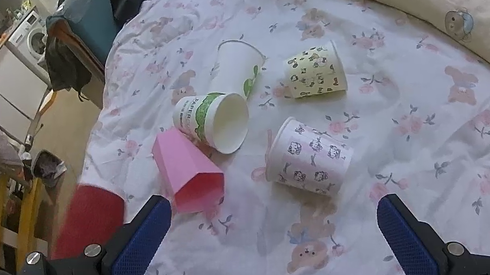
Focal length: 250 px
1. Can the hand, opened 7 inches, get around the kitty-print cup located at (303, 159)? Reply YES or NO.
YES
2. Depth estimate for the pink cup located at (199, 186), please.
Roughly 27.0 centimetres.
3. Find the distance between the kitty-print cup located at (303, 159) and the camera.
Roughly 22.2 centimetres.
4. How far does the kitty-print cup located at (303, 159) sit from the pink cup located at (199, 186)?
Around 12.7 centimetres.
